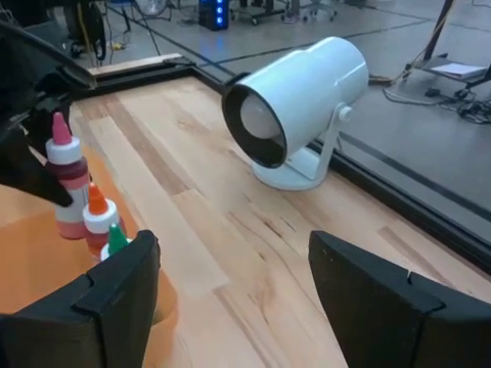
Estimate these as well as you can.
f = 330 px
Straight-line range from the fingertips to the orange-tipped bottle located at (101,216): 18 centimeters.
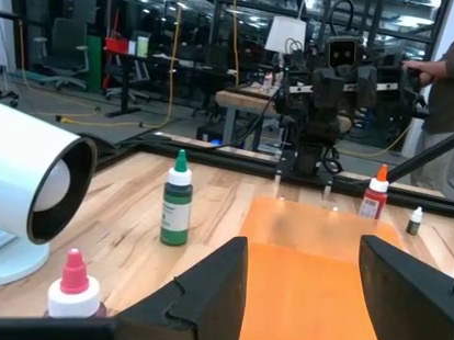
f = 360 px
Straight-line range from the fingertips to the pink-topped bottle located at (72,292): 16 centimeters.
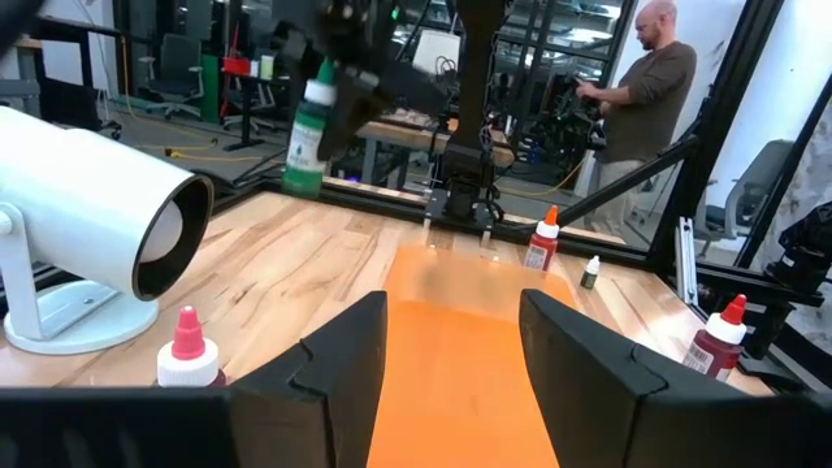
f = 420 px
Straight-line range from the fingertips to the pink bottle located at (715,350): 36 centimeters.
